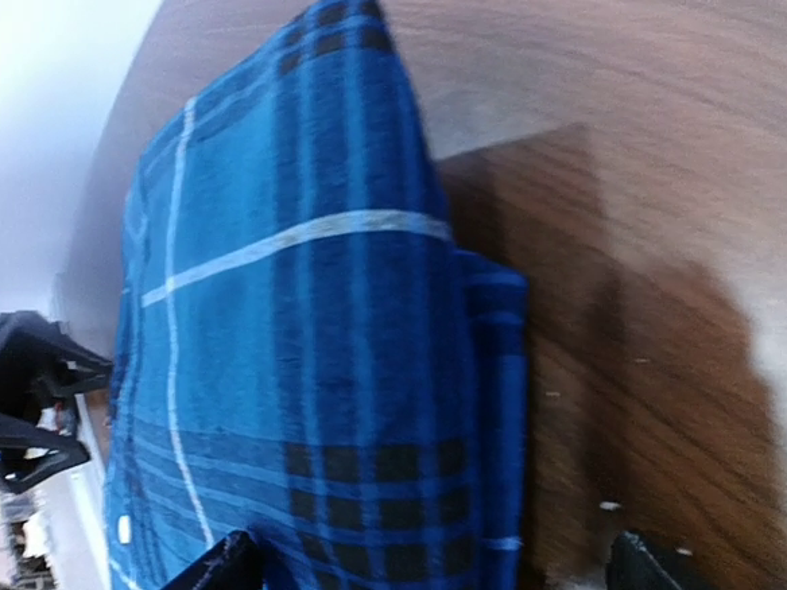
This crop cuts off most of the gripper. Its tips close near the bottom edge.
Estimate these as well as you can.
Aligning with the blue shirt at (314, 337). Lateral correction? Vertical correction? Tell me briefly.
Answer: Just 0.8 inches to the left and 2.1 inches up.
